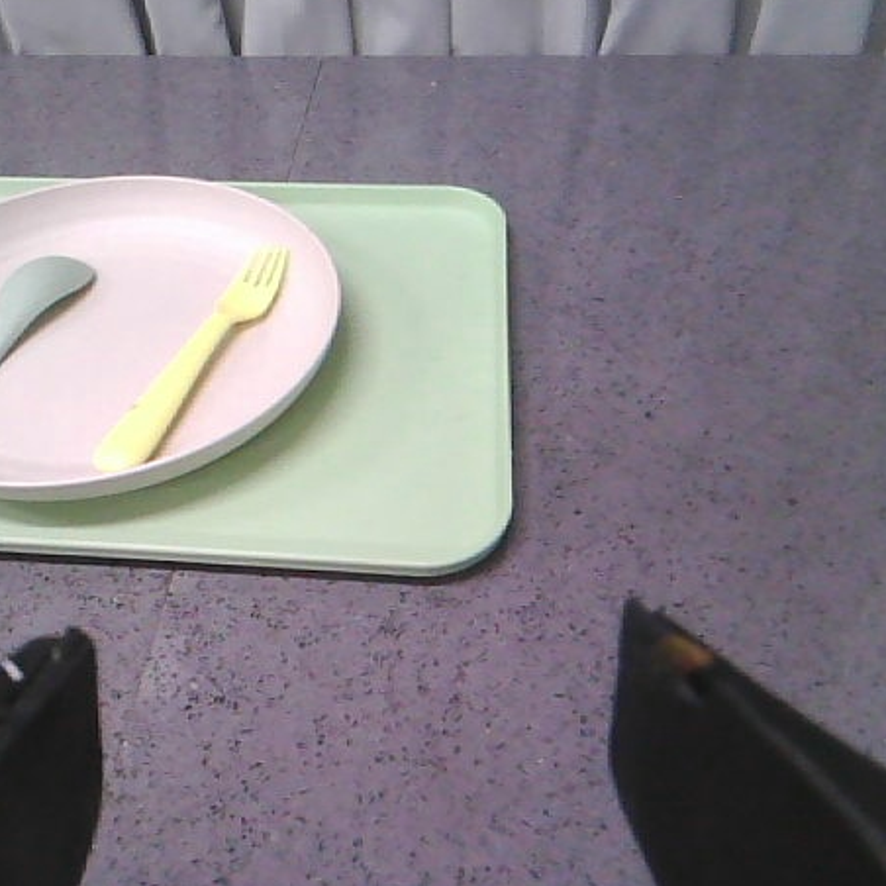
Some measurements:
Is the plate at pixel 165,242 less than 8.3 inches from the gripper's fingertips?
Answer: no
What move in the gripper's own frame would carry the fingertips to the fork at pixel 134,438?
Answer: left 3.4 inches, then down 2.8 inches, then forward 11.0 inches
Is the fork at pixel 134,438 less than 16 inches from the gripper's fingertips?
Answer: yes
